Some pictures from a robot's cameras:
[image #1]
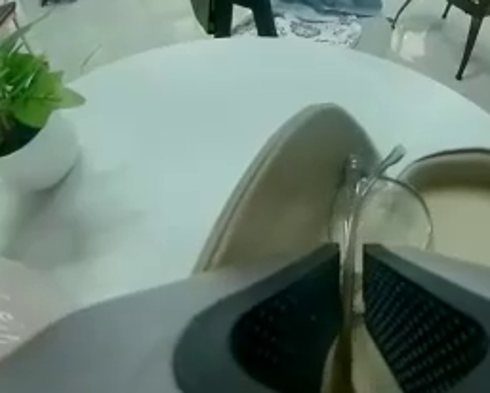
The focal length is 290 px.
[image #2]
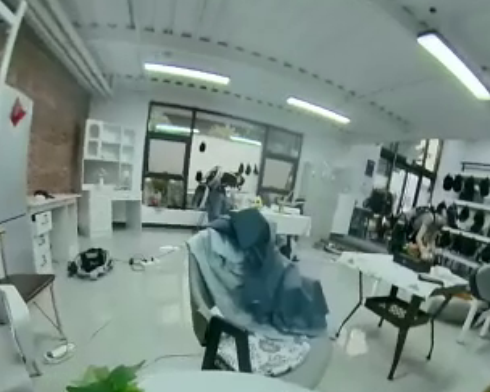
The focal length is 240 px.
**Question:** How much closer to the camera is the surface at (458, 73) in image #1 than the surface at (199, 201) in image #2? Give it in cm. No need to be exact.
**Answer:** 334 centimeters.

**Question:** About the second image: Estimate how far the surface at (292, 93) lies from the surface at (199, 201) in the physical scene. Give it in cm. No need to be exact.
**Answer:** About 239 centimeters.

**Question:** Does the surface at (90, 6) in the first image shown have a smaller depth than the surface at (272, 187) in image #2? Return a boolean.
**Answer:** True

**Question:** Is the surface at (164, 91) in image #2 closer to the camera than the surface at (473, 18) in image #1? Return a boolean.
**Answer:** False

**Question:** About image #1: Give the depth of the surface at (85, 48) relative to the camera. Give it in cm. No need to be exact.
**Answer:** About 140 centimeters.

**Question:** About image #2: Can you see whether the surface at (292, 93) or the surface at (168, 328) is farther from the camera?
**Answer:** The surface at (292, 93).

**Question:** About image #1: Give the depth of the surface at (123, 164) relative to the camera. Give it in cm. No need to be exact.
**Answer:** About 20 centimeters.

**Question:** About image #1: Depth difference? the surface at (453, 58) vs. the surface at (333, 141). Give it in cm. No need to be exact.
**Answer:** About 103 centimeters.

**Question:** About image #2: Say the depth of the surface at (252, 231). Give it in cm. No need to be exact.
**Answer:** About 84 centimeters.

